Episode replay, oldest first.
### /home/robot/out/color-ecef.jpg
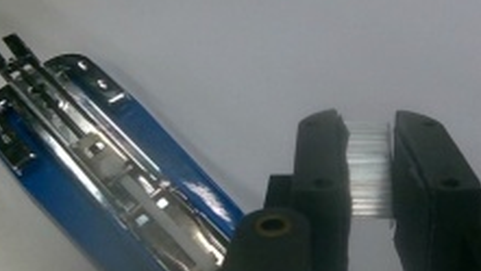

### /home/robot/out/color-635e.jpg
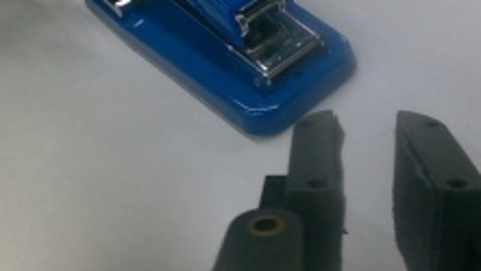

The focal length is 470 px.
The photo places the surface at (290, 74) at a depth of 6.2 inches.
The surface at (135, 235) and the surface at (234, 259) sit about 3.5 inches from each other.
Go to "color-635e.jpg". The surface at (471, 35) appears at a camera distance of 6.5 inches.
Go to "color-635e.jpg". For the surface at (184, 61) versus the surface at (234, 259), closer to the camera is the surface at (234, 259).
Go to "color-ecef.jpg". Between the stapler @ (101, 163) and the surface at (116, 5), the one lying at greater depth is the surface at (116, 5).
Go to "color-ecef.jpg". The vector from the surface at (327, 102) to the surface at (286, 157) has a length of 1.4 inches.
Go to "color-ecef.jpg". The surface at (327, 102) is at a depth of 8.6 inches.
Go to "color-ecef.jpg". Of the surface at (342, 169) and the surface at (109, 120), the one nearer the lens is the surface at (342, 169).
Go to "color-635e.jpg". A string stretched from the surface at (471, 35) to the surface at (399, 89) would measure 1.5 inches.
